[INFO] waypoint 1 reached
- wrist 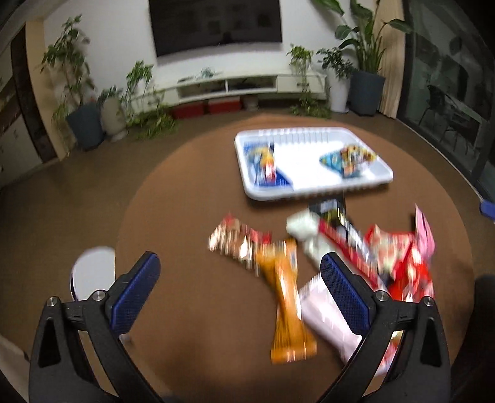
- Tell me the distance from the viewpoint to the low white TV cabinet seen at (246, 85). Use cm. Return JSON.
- {"value_cm": 187.6}
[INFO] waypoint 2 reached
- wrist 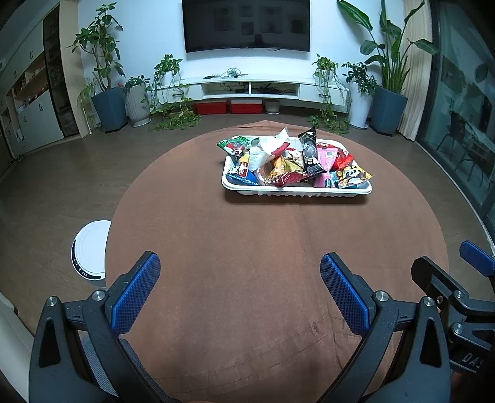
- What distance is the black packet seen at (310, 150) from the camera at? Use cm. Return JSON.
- {"value_cm": 41.5}
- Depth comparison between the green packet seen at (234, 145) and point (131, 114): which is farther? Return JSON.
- {"value": "point (131, 114)"}
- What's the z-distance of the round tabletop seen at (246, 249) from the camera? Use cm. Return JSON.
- {"value_cm": 30.6}
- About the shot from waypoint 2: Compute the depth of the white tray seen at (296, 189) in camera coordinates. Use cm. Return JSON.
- {"value_cm": 37.0}
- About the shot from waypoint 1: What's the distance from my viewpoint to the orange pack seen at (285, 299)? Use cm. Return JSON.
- {"value_cm": 19.5}
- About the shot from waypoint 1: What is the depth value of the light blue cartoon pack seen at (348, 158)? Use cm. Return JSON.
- {"value_cm": 34.4}
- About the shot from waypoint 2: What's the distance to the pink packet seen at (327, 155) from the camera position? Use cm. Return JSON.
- {"value_cm": 42.9}
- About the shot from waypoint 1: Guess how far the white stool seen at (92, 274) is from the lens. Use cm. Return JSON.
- {"value_cm": 38.1}
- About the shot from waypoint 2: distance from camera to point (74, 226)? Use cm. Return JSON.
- {"value_cm": 94.8}
